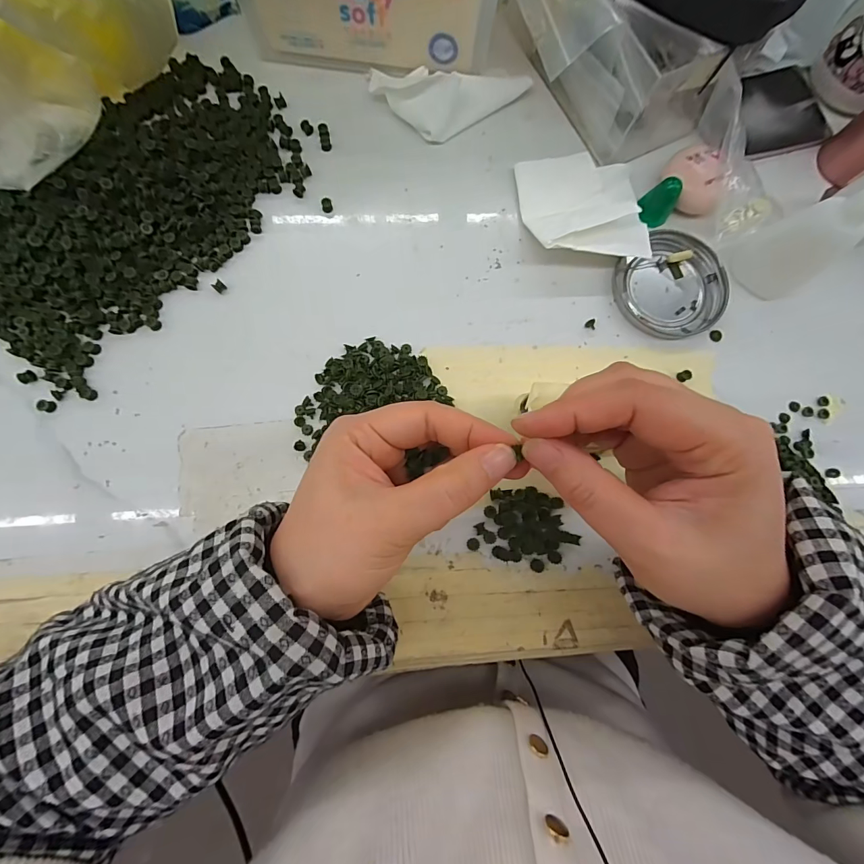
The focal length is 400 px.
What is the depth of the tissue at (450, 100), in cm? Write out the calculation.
Edge pixels: (368, 74), (529, 89)
Real span ≈ 11.7 cm
Span in pixels = √((529 − 368)² + (89 − 74)²) = 162 px
Depth = focal length × real span ÷ span in pixels = 400 × 11.7 ÷ 162 = 28.9 cm
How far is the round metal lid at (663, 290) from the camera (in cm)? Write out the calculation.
Edge pixels: (612, 284), (729, 284)
Real span ≈ 8.4 cm
Span in pixels = 729 − 612 = 117 px
Depth = focal length × real span ÷ span in pixels = 400 × 8.4 ÷ 117 = 28.7 cm
